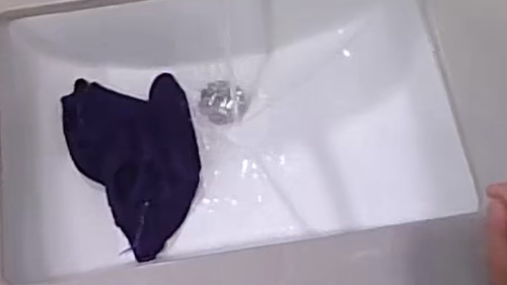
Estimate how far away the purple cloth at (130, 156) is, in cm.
75.9
